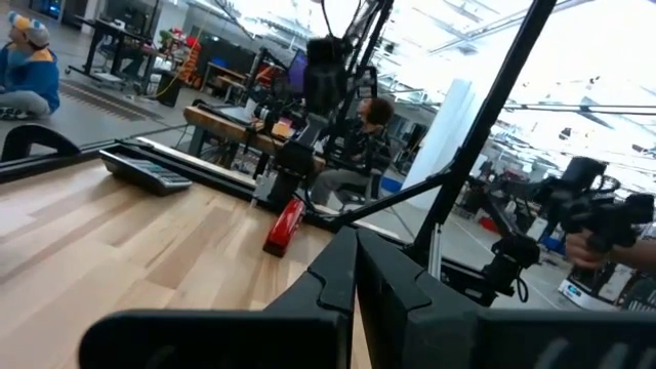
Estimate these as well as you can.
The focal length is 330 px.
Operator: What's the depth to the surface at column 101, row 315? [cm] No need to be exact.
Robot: Around 31 cm
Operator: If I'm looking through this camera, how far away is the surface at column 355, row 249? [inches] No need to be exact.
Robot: Around 3 in
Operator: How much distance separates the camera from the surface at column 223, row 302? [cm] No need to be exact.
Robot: Around 40 cm
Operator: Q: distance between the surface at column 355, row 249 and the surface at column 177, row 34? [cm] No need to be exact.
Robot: Around 615 cm
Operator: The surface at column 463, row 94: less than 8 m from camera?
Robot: Yes
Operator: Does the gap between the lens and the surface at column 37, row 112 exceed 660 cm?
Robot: No
